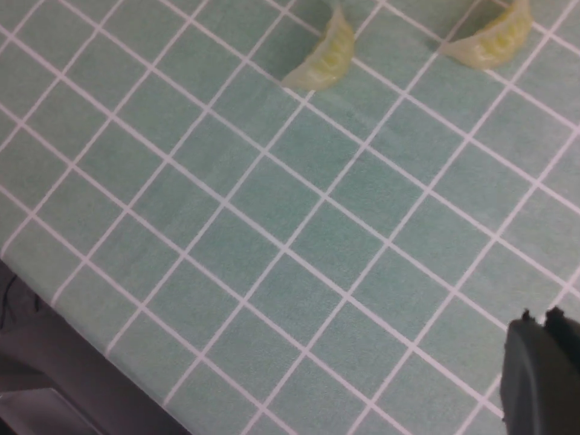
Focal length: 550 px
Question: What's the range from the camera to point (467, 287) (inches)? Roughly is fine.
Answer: Approximately 12 inches.

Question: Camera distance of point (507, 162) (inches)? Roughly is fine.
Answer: Roughly 13 inches.

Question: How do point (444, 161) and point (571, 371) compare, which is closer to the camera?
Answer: Point (571, 371) is nearer.

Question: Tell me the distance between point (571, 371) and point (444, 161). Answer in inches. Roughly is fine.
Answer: They're about 10 inches apart.

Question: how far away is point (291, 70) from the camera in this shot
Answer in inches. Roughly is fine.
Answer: 14 inches or so.

